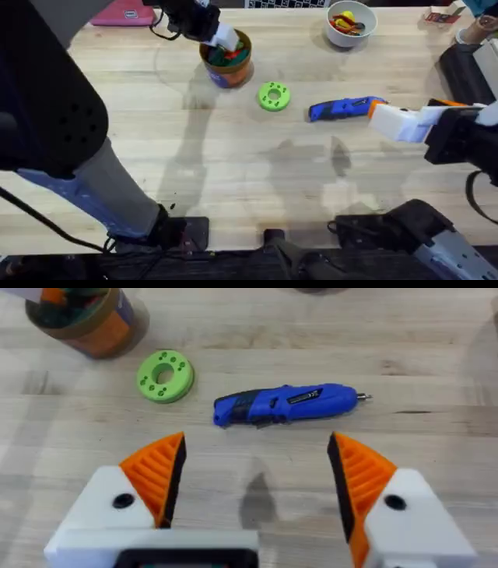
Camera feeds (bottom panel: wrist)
(1) Judging by the image, how wide do you think the screwdriver @ <284, 405> is?
Solution: approximately 5.1 cm
(2) How long is the screwdriver @ <284, 405>, measured along its longest visible side?
Solution: approximately 22.5 cm
